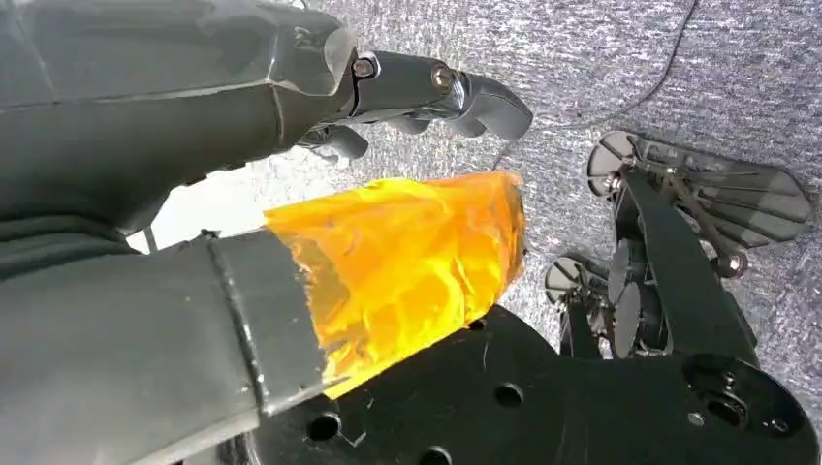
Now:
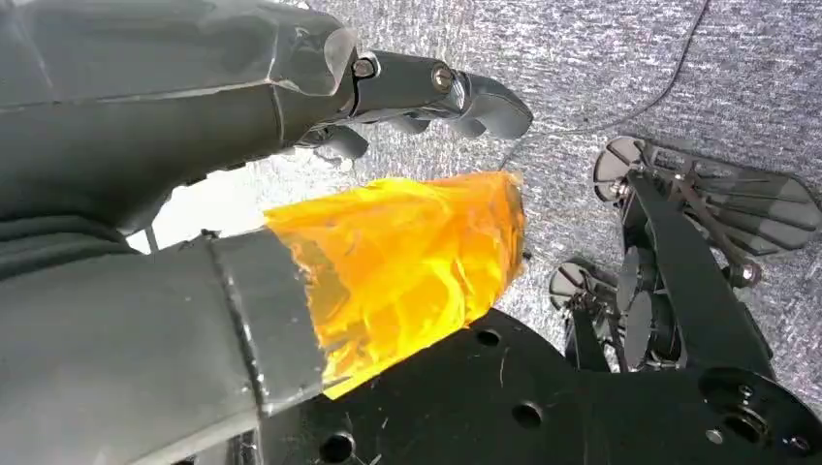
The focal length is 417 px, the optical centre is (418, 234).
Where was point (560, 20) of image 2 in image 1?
[553, 16]
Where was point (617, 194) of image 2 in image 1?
[610, 188]
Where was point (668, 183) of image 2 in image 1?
[660, 177]
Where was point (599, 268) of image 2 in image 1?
[594, 262]
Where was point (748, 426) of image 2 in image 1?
[730, 410]
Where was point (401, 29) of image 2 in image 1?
[396, 26]
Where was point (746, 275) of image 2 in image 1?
[734, 265]
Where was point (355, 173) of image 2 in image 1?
[352, 171]
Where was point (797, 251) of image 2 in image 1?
[787, 243]
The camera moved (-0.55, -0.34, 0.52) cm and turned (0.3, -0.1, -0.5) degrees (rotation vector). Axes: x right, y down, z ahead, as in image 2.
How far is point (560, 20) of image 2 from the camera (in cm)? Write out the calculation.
Same point in image 1: (553, 16)
Lens distortion: small
With the camera's turn undone = (553, 16) rotated by (-0.3, 0.1, 0.5) degrees = (555, 20)
Disparity in x = 555 − 560 = -5 px, too small to triangulate
Depth by eye ≈ 59.3 cm
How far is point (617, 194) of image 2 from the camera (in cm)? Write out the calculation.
Same point in image 1: (610, 188)
Lens distortion: small
With the camera's turn undone = (610, 188) rotated by (-0.3, 0.1, 0.5) degrees = (611, 192)
Disparity in x = 611 − 617 = -6 px, too small to triangulate
Depth by eye ≈ 53.2 cm
